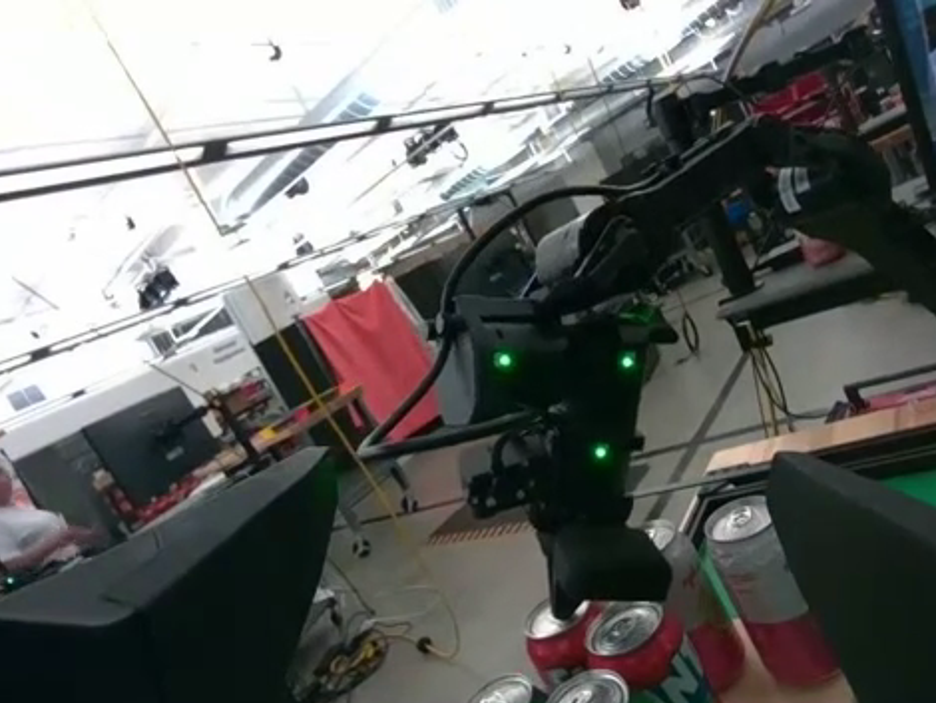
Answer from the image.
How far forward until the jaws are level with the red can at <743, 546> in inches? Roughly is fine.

11

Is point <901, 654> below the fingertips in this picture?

yes

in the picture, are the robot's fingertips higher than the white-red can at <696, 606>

yes

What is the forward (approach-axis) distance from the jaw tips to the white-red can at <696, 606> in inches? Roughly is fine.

11

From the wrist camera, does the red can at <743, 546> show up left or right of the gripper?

right

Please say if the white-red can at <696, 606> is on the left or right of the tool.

right

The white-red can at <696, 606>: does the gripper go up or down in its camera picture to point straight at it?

down

